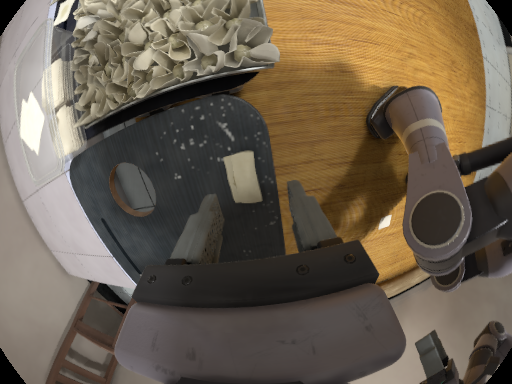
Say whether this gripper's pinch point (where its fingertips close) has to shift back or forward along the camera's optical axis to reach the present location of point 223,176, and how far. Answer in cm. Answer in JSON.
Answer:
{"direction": "forward", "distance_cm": 7.2}

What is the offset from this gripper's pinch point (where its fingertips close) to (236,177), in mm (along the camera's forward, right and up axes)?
(68, -22, 26)

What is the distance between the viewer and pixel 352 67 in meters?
0.361

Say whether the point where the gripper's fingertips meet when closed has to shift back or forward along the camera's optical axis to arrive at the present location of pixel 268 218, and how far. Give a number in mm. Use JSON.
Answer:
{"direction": "forward", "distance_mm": 104}

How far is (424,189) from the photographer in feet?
0.602

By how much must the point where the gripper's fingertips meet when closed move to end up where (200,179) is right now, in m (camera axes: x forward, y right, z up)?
(0.073, -0.070, 0.025)

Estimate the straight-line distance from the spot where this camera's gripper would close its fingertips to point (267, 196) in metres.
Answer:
0.089

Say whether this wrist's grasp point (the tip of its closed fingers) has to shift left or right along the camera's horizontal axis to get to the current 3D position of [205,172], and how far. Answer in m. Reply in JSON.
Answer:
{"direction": "left", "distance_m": 0.062}

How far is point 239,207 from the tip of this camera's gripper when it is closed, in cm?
9.7

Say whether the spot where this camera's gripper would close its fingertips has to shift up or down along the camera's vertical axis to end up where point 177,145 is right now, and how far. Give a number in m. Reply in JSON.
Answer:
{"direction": "up", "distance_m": 0.066}

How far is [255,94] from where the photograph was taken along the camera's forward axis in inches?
15.93

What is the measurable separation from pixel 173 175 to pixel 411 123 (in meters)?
0.441

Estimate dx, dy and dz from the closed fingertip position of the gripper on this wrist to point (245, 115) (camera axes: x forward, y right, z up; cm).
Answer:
(3.8, -1.0, 9.5)

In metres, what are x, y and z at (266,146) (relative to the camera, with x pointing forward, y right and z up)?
(0.209, 0.012, 0.054)

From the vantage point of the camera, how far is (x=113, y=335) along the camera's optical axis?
69.5 cm

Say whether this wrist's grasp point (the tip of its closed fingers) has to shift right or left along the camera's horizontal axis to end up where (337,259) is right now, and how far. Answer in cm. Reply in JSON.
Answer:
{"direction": "right", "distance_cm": 3.1}

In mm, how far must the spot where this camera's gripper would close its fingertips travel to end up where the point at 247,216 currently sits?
105

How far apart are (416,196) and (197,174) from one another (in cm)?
31.5

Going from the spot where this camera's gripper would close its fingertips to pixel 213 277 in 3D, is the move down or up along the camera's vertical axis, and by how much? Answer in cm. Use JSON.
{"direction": "down", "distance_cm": 2.3}

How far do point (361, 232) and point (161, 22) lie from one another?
81.0 cm
